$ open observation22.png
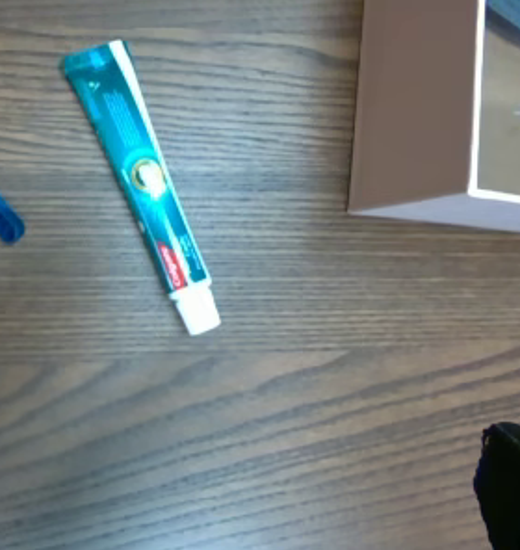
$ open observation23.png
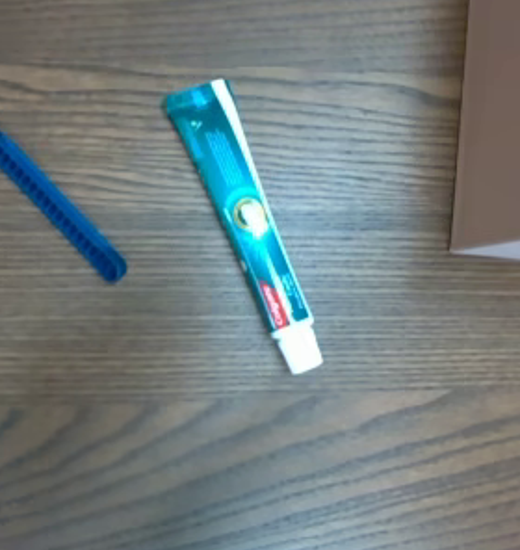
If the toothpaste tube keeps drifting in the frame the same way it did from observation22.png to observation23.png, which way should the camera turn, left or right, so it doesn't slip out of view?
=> Right.
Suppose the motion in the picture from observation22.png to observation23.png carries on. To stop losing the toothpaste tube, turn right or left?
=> Right.
